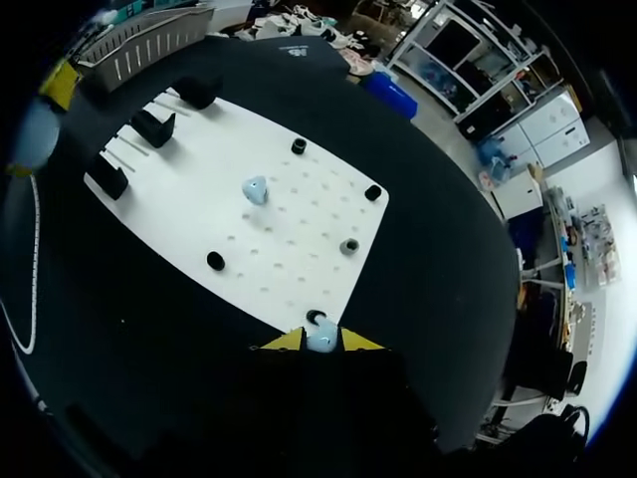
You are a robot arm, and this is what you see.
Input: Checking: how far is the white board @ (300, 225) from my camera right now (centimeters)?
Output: About 16.2 centimeters.
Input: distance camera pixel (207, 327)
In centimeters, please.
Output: It's roughly 12.9 centimeters from the lens.
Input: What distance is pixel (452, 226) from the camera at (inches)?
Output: Around 9.4 inches.
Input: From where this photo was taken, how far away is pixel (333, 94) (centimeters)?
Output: I'd say 22.9 centimeters.
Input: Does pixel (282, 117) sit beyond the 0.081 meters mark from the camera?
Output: yes
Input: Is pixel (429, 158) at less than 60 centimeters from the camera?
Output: yes
